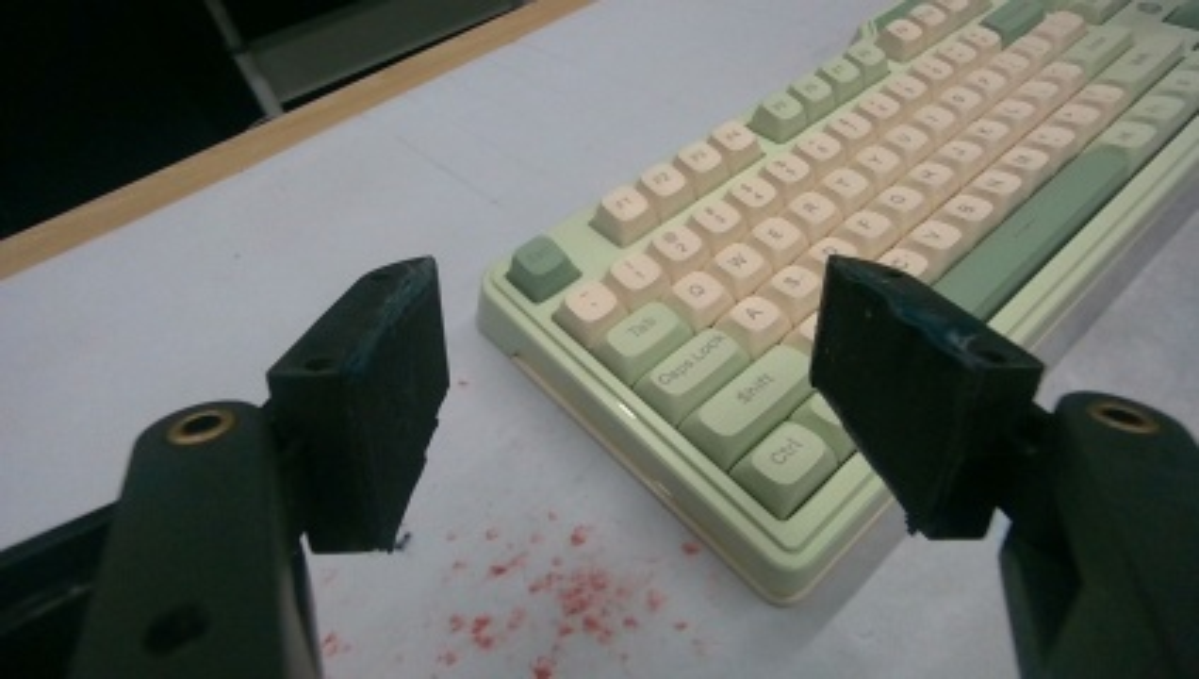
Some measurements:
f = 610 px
the Ctrl key located at [781, 456] breadth (cm) = 2.3
